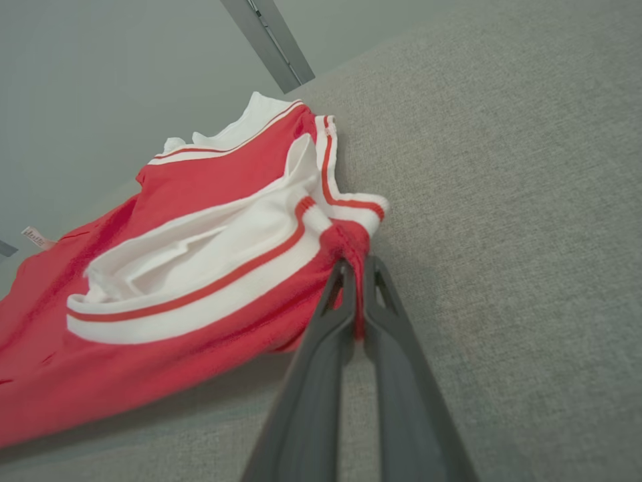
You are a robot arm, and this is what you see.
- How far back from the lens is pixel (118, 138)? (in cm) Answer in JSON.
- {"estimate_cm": 73.1}
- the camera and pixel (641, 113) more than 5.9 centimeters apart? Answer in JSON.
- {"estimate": true}
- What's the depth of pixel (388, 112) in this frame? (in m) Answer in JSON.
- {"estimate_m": 0.220}
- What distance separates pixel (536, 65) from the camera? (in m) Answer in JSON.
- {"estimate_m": 0.180}
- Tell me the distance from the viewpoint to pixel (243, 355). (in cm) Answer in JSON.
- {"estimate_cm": 12.8}
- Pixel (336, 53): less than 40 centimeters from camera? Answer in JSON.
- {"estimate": false}
